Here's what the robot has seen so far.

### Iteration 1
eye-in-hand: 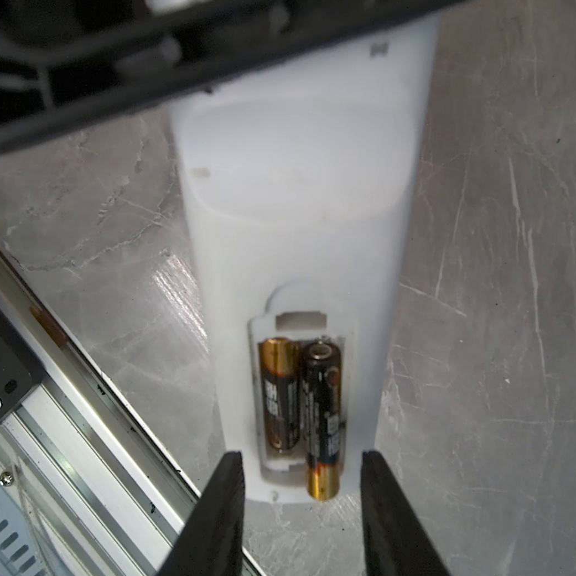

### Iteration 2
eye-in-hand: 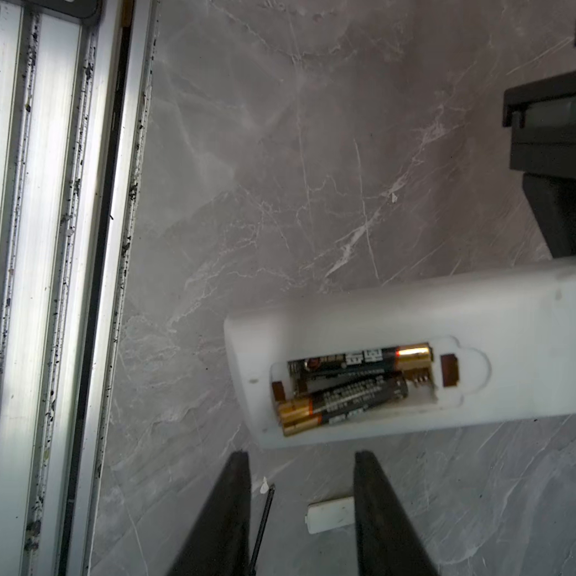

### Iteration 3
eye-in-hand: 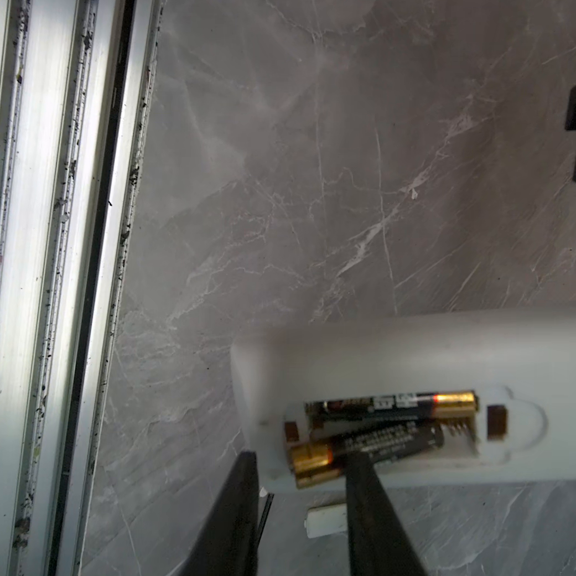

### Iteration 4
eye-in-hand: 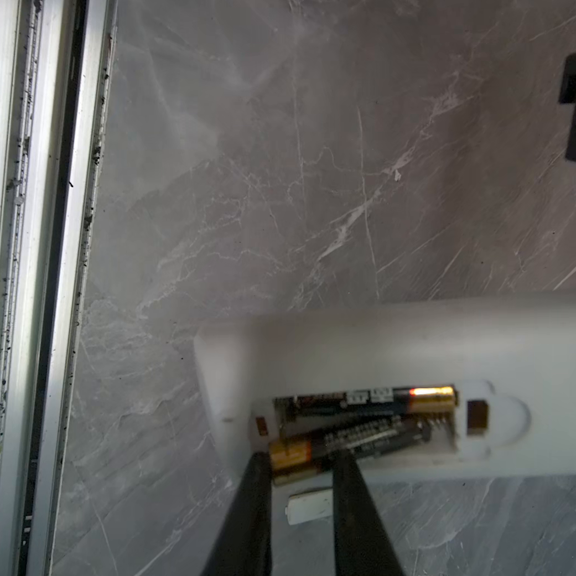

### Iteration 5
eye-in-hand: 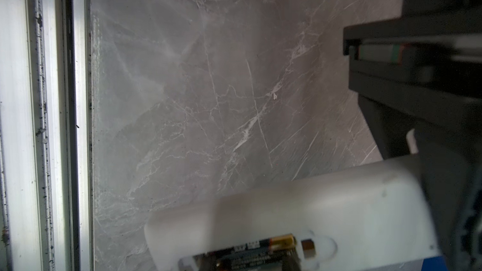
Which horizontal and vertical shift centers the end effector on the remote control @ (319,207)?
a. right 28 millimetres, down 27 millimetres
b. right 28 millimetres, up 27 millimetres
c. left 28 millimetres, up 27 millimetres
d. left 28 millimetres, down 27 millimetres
b. right 28 millimetres, up 27 millimetres
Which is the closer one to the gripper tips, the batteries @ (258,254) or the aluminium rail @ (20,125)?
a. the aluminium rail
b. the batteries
b. the batteries
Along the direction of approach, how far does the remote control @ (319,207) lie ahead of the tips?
5 millimetres
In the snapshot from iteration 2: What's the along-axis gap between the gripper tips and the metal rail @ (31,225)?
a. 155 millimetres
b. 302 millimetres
a. 155 millimetres
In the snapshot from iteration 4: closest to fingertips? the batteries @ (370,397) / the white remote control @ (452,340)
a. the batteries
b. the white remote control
a. the batteries
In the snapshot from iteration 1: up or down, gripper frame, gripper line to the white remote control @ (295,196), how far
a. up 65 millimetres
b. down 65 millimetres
a. up 65 millimetres
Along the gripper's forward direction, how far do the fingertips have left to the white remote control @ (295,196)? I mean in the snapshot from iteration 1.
8 millimetres
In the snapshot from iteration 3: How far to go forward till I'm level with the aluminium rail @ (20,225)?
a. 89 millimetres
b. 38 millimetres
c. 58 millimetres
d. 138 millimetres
d. 138 millimetres
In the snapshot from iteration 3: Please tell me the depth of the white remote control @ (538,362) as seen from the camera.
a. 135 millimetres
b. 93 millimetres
b. 93 millimetres
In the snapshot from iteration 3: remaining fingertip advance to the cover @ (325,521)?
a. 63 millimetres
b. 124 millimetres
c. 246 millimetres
b. 124 millimetres
